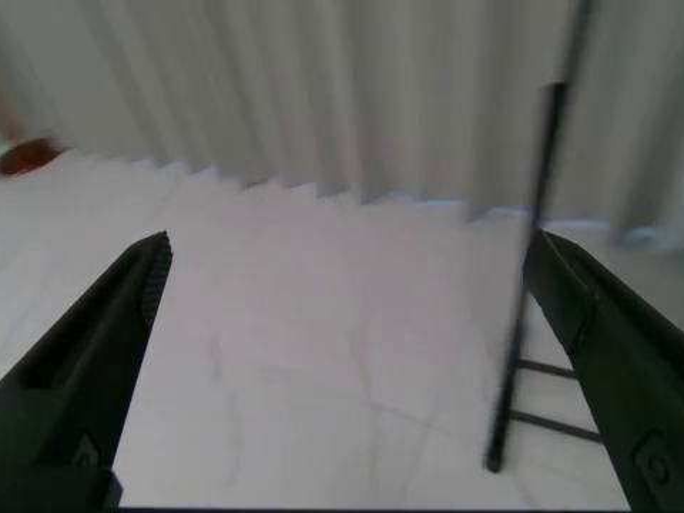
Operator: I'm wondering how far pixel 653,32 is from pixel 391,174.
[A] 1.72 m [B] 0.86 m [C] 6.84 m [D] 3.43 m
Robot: B
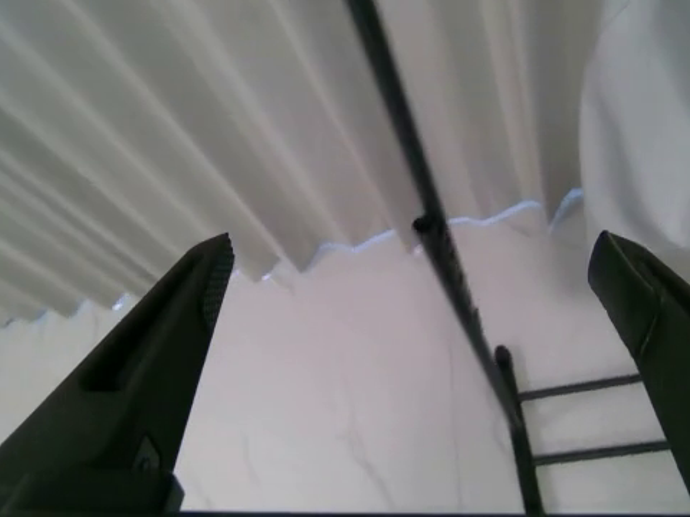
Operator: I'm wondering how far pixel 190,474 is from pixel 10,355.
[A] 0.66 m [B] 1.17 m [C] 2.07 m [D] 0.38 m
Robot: B
